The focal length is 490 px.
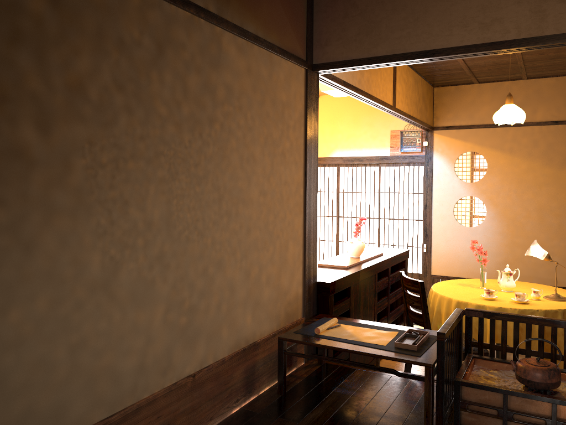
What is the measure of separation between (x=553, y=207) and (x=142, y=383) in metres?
5.70

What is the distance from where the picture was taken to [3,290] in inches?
59.7

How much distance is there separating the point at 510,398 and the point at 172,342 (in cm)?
155

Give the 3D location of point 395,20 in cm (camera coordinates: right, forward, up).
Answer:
(71, 310, 113)

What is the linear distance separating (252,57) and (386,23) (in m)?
0.98

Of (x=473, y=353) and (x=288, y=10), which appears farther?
(x=473, y=353)

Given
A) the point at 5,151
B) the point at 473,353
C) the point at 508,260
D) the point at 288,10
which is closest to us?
the point at 5,151

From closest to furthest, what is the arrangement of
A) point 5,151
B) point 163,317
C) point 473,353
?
1. point 5,151
2. point 163,317
3. point 473,353

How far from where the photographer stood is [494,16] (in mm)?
2823

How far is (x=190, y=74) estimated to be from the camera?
2275 millimetres

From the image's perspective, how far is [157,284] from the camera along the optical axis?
2.11 meters

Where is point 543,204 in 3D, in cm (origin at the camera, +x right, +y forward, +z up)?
(327, 615, -8)

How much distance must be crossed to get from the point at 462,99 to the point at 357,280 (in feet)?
12.4

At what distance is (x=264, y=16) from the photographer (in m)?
2.84

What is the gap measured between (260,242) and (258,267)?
0.15m

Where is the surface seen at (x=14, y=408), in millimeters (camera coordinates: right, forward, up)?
(-853, 1554, -667)

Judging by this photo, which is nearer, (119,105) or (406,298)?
(119,105)

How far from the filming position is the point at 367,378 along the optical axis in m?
3.09

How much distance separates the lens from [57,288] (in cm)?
168

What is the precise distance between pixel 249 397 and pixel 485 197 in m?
4.83

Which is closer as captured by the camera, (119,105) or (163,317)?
(119,105)

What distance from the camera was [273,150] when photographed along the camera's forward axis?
2.96m

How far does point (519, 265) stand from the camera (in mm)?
6295
